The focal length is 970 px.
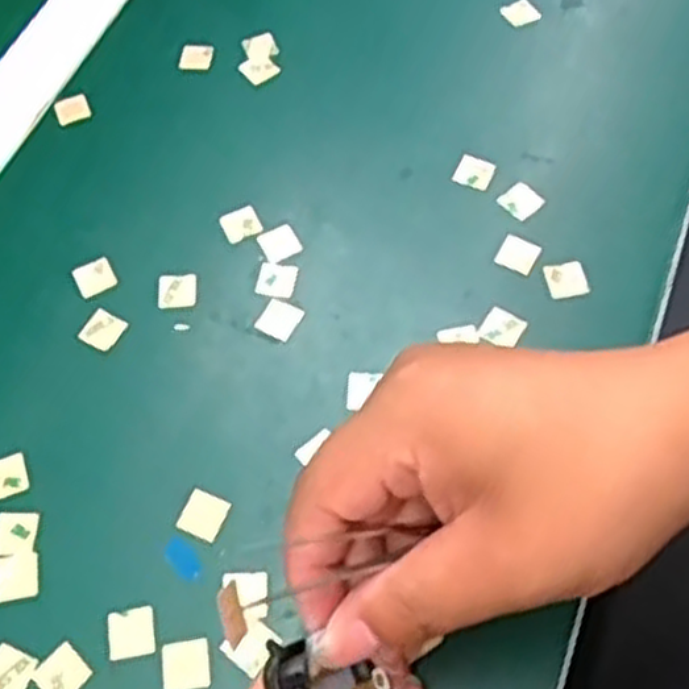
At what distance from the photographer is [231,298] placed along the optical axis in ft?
1.332

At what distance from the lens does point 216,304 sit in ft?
1.328

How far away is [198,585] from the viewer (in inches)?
13.80

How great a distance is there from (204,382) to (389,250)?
97mm

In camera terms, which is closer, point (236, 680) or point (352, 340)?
point (236, 680)

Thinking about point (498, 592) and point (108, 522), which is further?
point (108, 522)

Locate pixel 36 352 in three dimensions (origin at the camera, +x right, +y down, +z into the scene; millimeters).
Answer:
(-127, 3, 395)

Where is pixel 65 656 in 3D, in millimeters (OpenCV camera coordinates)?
(-96, 106, 342)

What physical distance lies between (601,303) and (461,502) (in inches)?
6.12

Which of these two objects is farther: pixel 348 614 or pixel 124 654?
pixel 124 654

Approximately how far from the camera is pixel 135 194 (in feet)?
1.418

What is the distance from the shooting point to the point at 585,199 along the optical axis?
423 mm

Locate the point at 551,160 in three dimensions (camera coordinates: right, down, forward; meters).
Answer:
(0.093, -0.083, 0.434)

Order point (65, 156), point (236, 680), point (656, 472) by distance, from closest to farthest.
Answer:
point (656, 472)
point (236, 680)
point (65, 156)

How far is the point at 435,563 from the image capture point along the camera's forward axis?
27.7cm

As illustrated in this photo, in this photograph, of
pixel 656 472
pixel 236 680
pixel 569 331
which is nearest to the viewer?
pixel 656 472

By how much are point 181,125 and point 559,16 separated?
19.6 centimetres

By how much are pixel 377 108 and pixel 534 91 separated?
0.074m

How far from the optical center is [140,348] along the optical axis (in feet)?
1.305

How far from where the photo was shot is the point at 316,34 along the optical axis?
0.475 metres

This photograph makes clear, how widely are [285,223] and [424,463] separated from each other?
7.13 inches

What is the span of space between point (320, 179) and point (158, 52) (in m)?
0.118

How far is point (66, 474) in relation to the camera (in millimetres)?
373
